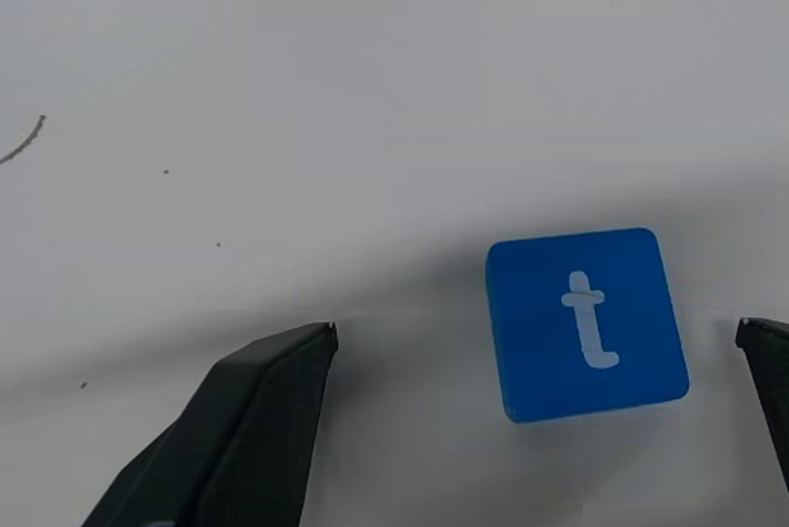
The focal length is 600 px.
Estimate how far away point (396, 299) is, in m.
0.124
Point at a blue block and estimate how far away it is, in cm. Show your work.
Position in the image: (584, 330)
Edge pixels: (493, 335), (672, 309)
Size in the image = √((672 - 493)² + (335 - 309)²) = 181 px
Real size ≈ 3.5 cm
Distance = focal length · real size / size in the image = 600 · 3.5 / 181 = 11.6 cm
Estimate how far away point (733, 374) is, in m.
0.122
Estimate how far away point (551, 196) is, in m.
0.134
